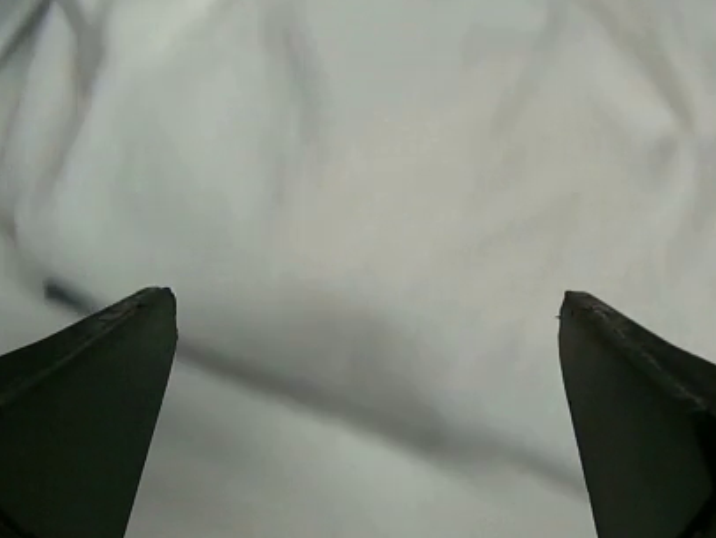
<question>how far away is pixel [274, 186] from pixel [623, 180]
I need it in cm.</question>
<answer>13.5cm</answer>
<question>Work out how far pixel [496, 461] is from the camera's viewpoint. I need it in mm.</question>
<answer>354mm</answer>
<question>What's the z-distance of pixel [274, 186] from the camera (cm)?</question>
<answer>25.1cm</answer>
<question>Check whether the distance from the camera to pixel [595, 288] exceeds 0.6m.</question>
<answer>no</answer>
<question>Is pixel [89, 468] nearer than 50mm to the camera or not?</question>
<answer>no</answer>
